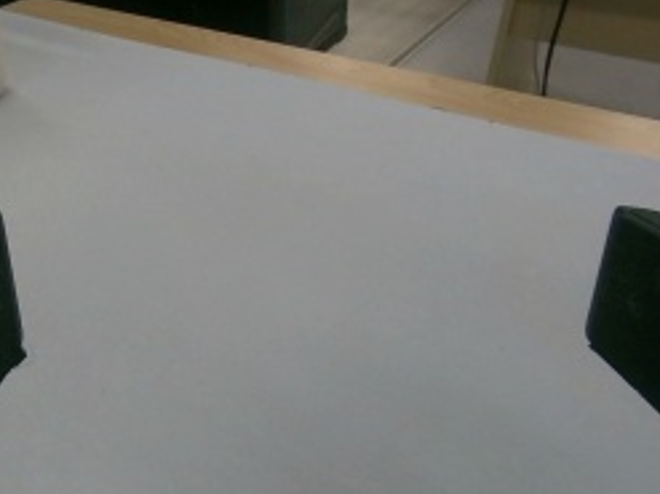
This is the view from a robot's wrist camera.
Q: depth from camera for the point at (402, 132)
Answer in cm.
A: 40.7 centimeters, roughly.
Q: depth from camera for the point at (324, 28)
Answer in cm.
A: Around 208.3 centimeters.
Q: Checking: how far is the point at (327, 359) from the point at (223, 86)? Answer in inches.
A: About 11.1 inches apart.
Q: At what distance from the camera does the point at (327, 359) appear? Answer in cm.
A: It's about 25.2 centimeters away.
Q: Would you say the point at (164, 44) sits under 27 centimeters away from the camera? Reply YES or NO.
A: NO
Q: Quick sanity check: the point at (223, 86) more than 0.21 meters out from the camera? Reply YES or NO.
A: YES
